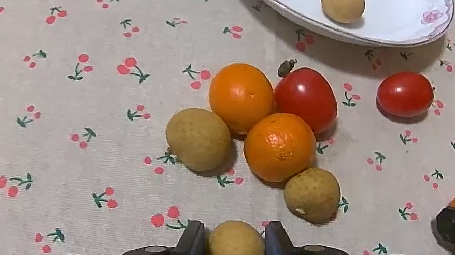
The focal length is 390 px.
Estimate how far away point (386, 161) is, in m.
0.215
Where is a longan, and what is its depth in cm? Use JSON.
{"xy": [236, 251], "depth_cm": 14.8}
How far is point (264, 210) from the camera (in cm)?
18.9
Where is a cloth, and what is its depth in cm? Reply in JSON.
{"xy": [31, 52], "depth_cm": 20.5}
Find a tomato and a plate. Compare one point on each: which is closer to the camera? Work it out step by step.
Tomato: at (307, 100), depth ≈ 19.3 cm
Plate: at (394, 0), depth ≈ 27.7 cm
Comparison: 19.3 < 27.7
Closer to the camera: tomato
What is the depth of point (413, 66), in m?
0.253
